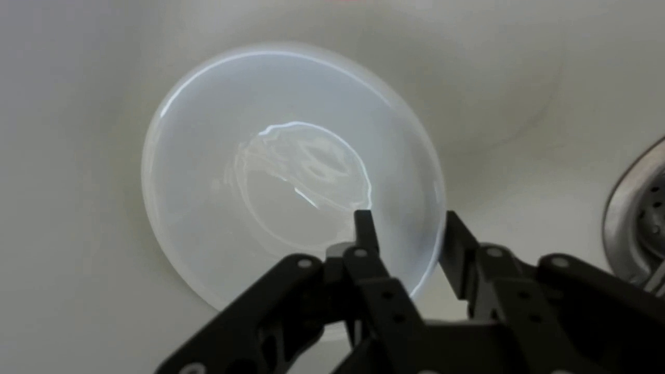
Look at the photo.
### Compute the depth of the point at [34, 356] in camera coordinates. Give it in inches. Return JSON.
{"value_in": 10.9}

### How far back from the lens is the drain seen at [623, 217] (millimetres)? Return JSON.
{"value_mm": 163}

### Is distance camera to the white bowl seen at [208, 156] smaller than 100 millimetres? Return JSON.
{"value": false}

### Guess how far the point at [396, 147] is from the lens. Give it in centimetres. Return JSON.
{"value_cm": 16.8}

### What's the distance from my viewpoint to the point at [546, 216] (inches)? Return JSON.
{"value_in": 6.7}

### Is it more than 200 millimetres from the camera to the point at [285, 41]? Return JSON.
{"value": false}

